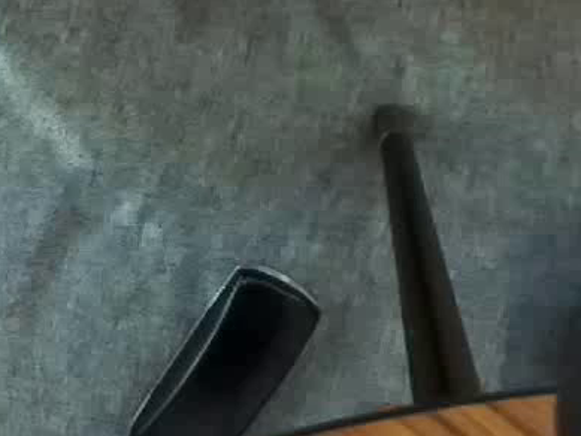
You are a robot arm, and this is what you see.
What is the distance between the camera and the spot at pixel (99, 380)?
Approximately 0.717 metres
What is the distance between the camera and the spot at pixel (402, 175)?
Approximately 0.653 metres
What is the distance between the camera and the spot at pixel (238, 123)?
Approximately 0.718 metres
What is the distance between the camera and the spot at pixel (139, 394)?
Approximately 0.721 metres
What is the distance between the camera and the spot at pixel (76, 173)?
Approximately 0.693 metres
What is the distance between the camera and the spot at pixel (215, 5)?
Approximately 0.739 metres
